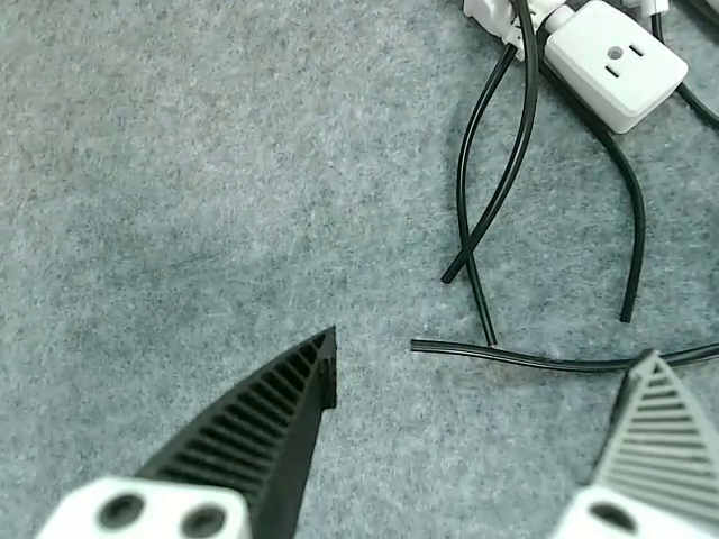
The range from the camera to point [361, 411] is 22.7 centimetres.
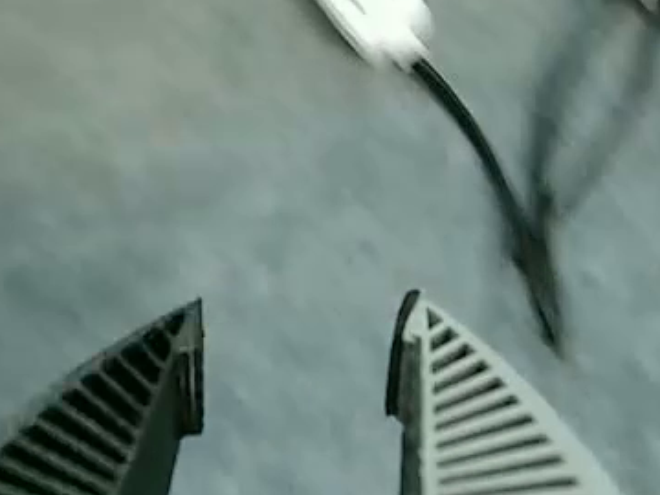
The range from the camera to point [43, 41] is 33.1 centimetres.
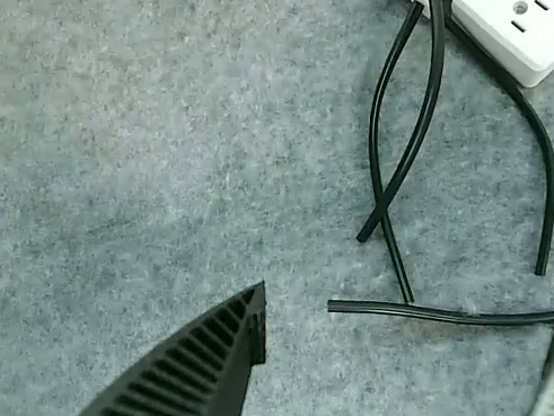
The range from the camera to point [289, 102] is 24.1 centimetres.
